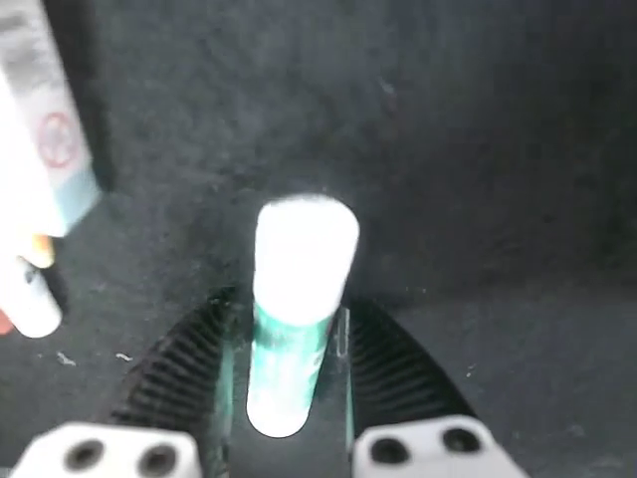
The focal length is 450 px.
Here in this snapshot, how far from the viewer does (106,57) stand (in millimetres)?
85

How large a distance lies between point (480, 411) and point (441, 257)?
0.222 ft

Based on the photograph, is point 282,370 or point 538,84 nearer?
point 538,84

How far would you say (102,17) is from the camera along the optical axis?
0.080 m

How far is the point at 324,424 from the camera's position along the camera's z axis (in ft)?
0.529

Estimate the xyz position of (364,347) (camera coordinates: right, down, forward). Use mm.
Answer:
(12, 26, 102)

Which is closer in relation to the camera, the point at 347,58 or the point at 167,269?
the point at 347,58

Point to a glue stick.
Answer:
(299, 265)

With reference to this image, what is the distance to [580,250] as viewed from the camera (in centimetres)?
9.9

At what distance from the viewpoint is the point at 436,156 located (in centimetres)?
8.9

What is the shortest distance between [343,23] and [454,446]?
0.074 meters

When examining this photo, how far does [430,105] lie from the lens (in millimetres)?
83

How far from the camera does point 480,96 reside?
8.1cm

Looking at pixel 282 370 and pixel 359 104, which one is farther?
pixel 282 370

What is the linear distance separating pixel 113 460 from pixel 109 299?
66 mm

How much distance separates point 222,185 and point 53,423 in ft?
0.493

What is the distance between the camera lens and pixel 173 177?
0.100 m

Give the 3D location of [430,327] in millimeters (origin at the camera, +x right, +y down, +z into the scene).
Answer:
(32, 25, 121)
